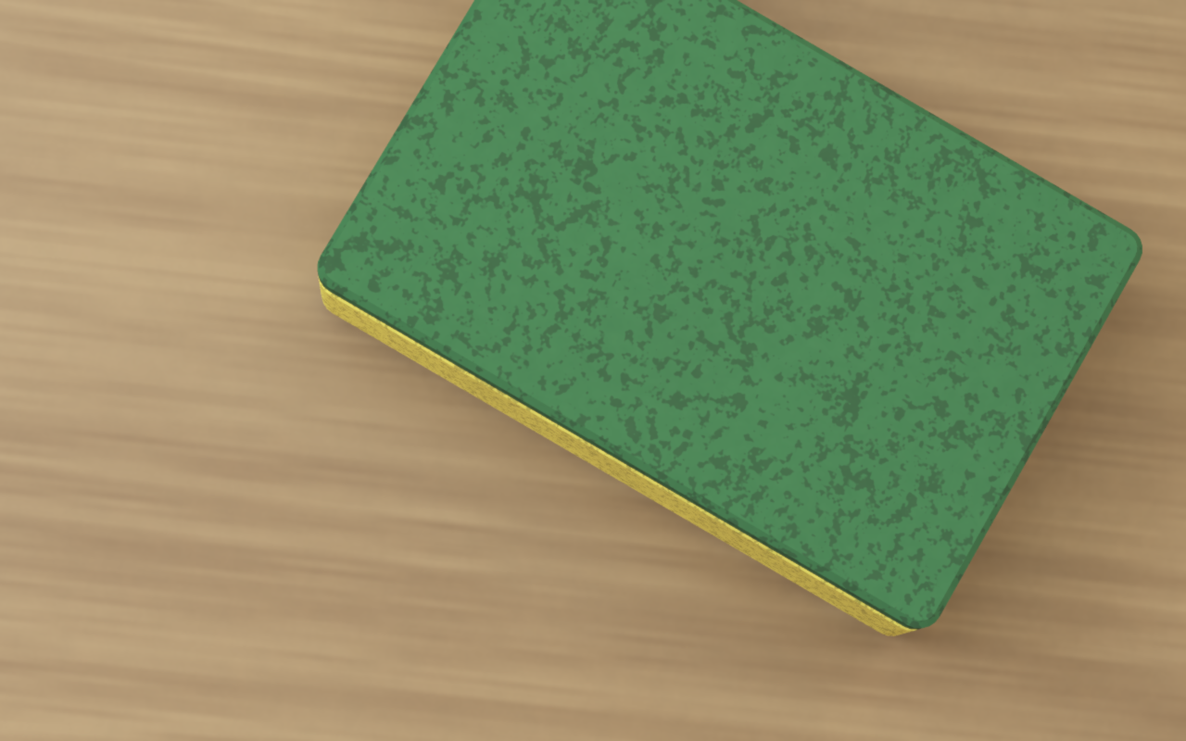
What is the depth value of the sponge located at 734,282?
45.0 cm
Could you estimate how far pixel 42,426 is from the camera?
47.0 cm
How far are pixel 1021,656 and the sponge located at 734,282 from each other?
7.4 cm
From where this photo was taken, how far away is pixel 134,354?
47.2 cm
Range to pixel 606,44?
45.3 cm
